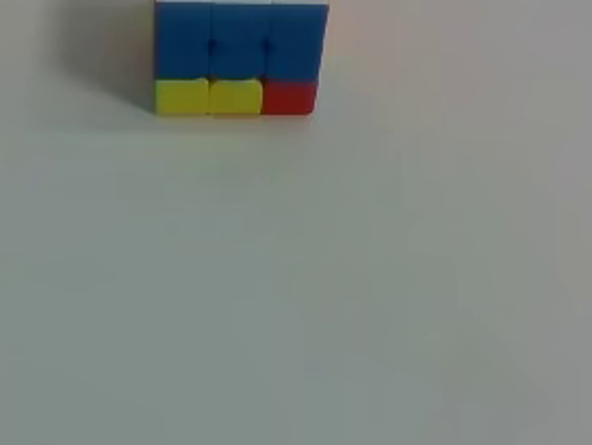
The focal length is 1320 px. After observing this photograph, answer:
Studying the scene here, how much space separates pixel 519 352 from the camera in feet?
1.37

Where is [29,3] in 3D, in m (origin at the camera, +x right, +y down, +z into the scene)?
(-0.098, -0.081, 0.482)

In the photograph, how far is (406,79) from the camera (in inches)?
18.84

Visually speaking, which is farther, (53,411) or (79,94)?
(79,94)

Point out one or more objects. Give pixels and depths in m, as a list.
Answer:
- cube (241, 3): 0.417 m

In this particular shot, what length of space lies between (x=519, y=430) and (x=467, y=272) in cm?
5.7

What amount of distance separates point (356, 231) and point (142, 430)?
101 millimetres

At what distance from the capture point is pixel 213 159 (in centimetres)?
45.0

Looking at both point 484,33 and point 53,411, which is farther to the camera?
point 484,33

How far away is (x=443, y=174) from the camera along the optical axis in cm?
45.6

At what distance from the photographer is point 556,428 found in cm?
40.5

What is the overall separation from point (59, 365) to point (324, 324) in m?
0.08

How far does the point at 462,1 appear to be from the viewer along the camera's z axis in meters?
0.50

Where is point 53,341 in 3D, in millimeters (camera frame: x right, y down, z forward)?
(-75, 37, 403)

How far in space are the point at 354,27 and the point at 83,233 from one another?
133mm

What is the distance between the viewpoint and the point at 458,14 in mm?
498

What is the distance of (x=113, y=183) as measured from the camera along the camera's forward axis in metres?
0.44
